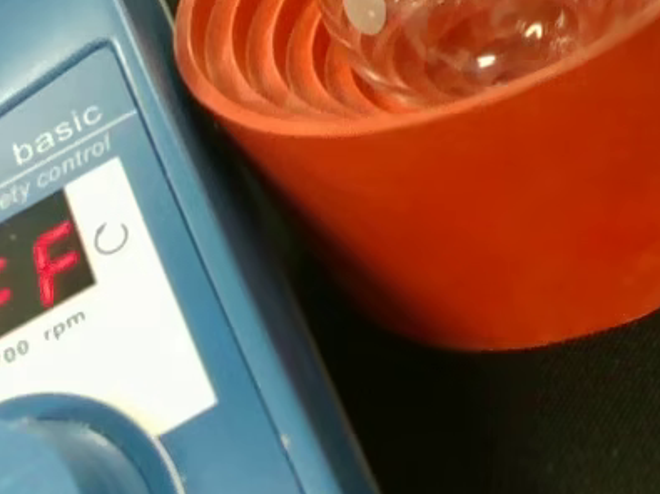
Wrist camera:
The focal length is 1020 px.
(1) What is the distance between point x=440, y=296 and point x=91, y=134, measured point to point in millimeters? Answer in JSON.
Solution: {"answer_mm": 55}
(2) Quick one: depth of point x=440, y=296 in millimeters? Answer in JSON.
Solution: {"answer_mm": 150}
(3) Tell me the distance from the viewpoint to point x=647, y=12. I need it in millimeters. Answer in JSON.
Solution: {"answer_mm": 119}
